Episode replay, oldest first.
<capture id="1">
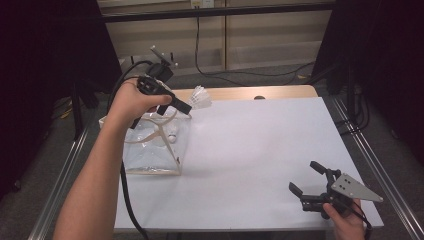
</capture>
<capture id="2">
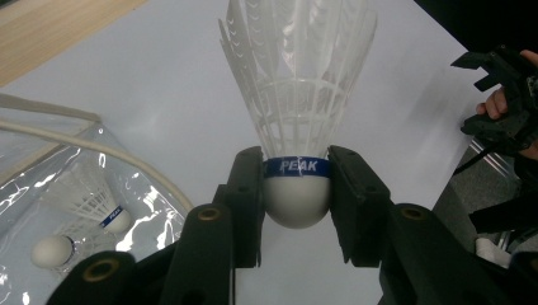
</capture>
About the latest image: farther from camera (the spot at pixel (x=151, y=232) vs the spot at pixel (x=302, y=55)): spot at pixel (x=151, y=232)
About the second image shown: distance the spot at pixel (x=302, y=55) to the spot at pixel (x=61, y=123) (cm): 33
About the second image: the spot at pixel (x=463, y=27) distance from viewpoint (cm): 54
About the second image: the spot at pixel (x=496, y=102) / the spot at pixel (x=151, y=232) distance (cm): 48
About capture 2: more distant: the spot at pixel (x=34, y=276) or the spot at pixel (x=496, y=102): spot at pixel (x=496, y=102)
